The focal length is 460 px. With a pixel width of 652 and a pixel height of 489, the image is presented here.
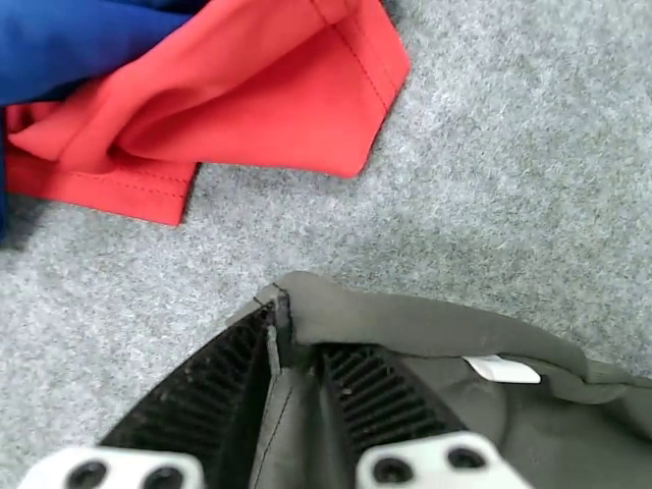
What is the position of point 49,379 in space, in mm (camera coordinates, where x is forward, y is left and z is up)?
(183, 104, -55)

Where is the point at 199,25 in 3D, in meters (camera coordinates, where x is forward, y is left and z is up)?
(0.104, 0.025, 0.047)

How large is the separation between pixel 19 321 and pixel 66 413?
41mm

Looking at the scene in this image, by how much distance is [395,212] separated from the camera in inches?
7.13

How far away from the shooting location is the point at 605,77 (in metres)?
0.180

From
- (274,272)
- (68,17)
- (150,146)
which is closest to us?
(68,17)

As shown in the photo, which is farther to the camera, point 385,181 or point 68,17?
point 385,181

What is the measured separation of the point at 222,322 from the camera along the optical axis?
0.599 ft

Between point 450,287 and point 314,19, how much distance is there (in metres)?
0.116

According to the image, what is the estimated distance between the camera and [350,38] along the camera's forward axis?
15.1 centimetres

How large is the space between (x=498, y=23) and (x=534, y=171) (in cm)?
5.8

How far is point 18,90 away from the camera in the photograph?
0.106 meters

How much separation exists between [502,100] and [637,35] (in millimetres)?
60

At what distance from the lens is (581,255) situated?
18.9cm

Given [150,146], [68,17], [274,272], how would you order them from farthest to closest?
1. [274,272]
2. [150,146]
3. [68,17]

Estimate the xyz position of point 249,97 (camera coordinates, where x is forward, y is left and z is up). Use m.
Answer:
(0.147, 0.020, 0.045)

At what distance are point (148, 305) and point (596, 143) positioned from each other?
187 mm

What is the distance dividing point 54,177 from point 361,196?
112 millimetres

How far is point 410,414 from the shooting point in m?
0.088

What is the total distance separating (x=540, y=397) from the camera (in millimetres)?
178

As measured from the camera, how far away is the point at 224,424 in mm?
85

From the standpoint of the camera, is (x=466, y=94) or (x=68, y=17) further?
(x=466, y=94)
